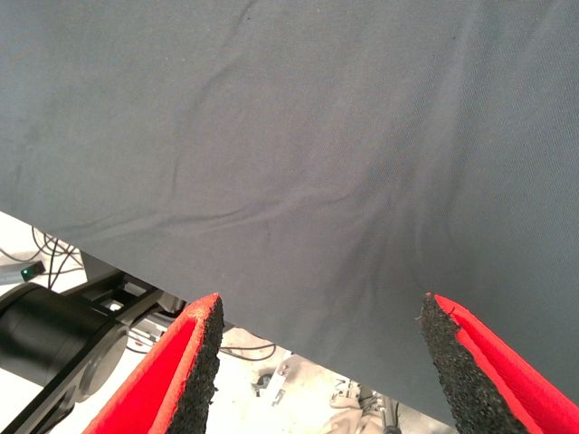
1. Say the depth of the spot at pixel (399, 304). Use cm.
approx. 26.8 centimeters
2. How far does the spot at pixel (39, 308) lie from the point of view of this shot (cm)?
approx. 51.6 centimeters
3. Quick check: how far is the spot at pixel (188, 256) from the spot at pixel (39, 308) (cm)?
approx. 39.4 centimeters
4. How far does the spot at pixel (188, 256) lie from the point of view of this shot (cm)?
approx. 27.7 centimeters
5. Which is the more faraway one, the spot at pixel (538, 154) or the spot at pixel (96, 161)?
the spot at pixel (96, 161)
6. What's the camera depth reading for the spot at pixel (503, 171) (cm)?
approx. 23.0 centimeters
7. what depth is the spot at pixel (508, 218) at
Use cm.
approx. 23.9 centimeters
8. Say how far the spot at pixel (508, 218) is from the spot at pixel (503, 171). Use cm.
approx. 3.4 centimeters
